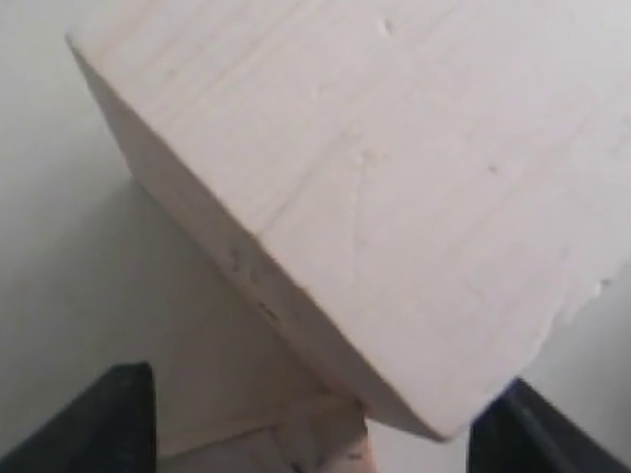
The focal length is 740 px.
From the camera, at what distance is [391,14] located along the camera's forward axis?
10.1cm

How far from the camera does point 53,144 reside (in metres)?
0.178

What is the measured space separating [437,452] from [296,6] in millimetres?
117

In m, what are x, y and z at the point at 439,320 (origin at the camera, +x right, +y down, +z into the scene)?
(0.016, 0.011, 0.095)

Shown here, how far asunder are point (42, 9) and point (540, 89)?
0.133m

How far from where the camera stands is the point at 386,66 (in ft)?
0.328

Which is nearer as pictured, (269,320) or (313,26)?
(313,26)

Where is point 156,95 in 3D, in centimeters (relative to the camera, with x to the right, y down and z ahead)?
(-2.1, -1.8, 9.6)

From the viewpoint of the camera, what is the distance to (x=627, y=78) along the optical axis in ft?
0.341

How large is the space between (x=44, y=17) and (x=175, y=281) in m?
0.074

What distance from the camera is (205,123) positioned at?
0.096 m

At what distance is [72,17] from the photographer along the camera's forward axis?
0.607 feet

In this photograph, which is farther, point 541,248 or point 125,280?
point 125,280

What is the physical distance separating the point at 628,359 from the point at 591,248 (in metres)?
0.103

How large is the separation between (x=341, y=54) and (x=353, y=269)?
0.096 ft

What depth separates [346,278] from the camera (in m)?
0.095

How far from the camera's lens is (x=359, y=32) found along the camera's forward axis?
100 millimetres

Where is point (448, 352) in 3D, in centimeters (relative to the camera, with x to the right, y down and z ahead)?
(1.7, 1.5, 9.5)

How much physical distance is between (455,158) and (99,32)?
0.050 metres

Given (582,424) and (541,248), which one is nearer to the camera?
(541,248)

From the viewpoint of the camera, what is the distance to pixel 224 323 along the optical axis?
17.6 centimetres
